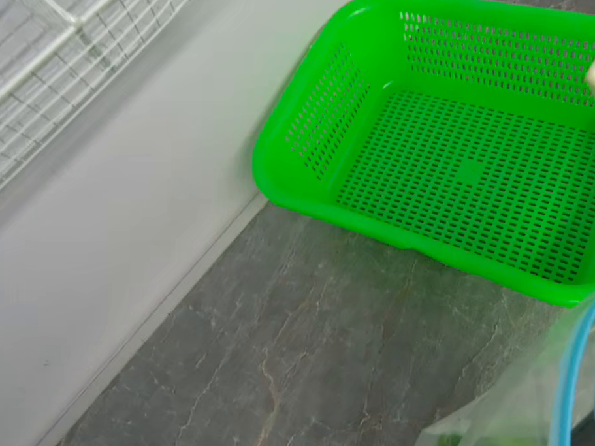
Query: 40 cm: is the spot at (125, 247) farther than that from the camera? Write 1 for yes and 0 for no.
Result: 1
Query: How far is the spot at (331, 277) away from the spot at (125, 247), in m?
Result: 0.223 m
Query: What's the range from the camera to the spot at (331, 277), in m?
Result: 0.482 m
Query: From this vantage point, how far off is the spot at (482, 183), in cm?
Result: 44.2 cm
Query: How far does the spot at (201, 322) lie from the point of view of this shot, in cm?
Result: 53.2 cm
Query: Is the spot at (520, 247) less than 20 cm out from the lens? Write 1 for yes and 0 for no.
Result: 0
